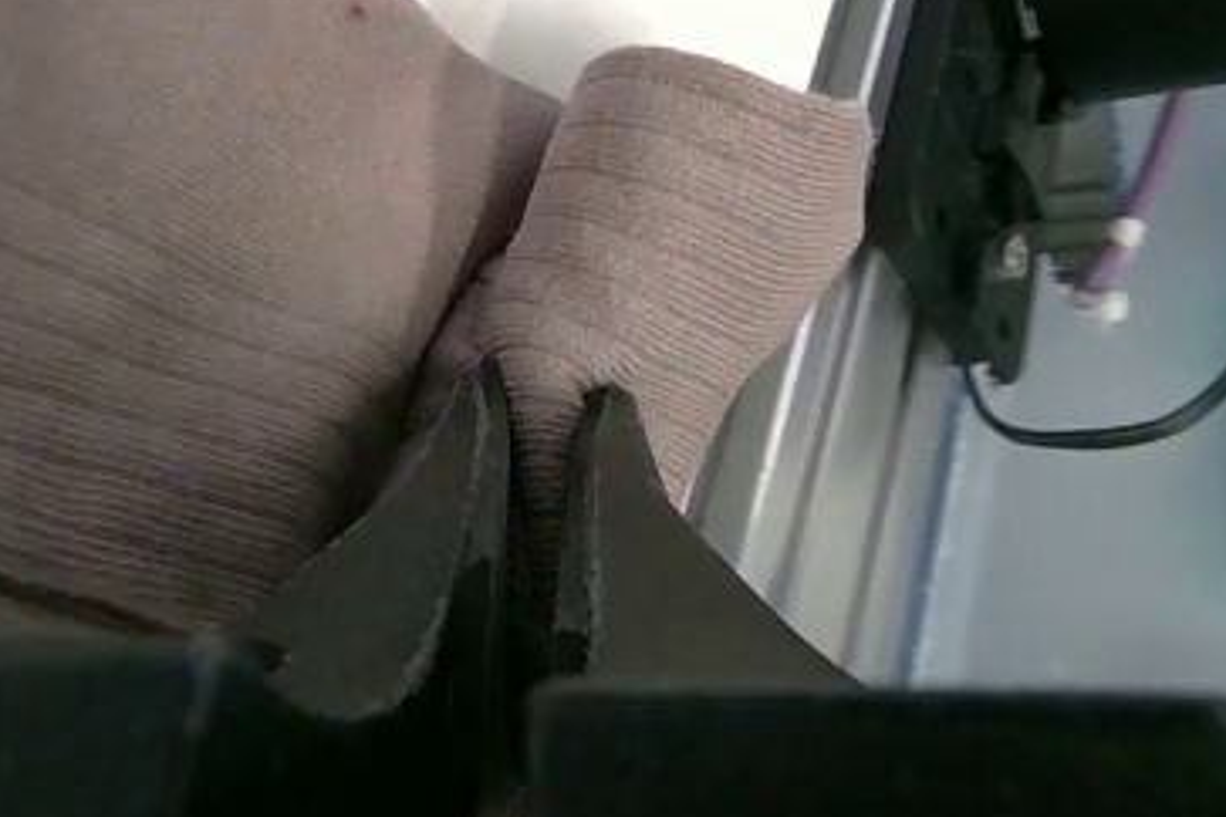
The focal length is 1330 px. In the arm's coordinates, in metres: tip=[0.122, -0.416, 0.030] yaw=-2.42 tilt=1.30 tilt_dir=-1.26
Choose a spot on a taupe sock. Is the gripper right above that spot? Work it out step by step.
Taupe sock: pixel (18, 197)
Spot straight below the gripper: (438, 417)
Error right in the image ≈ -0.058 m
Error up in the image ≈ 0.015 m
Image right, in the arm's axes = (cos(yaw), sin(yaw)) = (cos(-2.42), sin(-2.42)) = (-0.751, -0.661)
Image up, in the arm's axes = (-sin(yaw), cos(yaw)) = (0.661, -0.751)
Move = error right × image right + error up × image up = -0.058 × (-0.751, -0.661) + 0.015 × (0.661, -0.751) = (0.053, 0.027) m
Goal = tip + move = (0.122, -0.416) + (0.053, 0.027) = (0.175, -0.389) m
Distance to move = √(0.053² + 0.027²) = 0.059 m
Lined up (within 0.02 m)? 0.059 ≥ 0.02, so no
